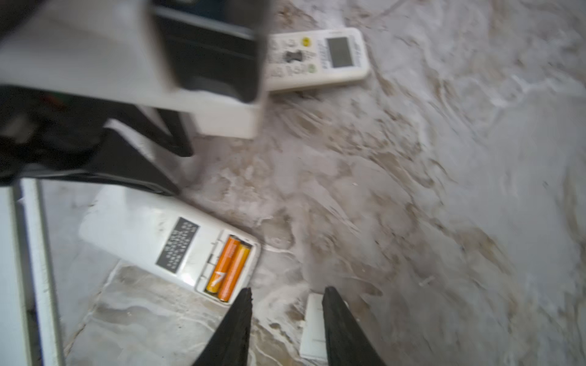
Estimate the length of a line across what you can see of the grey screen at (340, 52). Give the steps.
True span ≈ 2.9 cm
Edges: (337, 37), (343, 67)
Span in pixels = √((343 − 337)² + (67 − 37)²) = 31 px
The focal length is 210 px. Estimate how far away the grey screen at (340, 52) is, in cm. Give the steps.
Distance from the camera = focal length × true span ÷ span in pixels = 210 × 2.9 ÷ 31 = 19.6 cm
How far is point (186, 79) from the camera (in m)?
0.064
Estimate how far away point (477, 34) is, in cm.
24.8
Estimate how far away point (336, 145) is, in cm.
20.6
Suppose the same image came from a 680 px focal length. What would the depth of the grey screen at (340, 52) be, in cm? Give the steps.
Distance from the camera = focal length × true span ÷ span in pixels = 680 × 2.9 ÷ 31 = 63.6 cm
